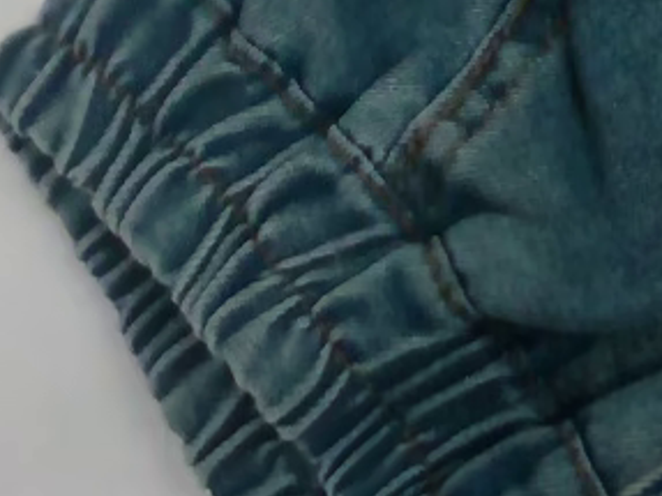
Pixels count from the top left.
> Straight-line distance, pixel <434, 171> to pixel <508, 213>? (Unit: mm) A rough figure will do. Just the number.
14
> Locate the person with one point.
not visible
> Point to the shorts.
<298, 451>
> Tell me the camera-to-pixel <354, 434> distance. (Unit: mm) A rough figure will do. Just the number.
227
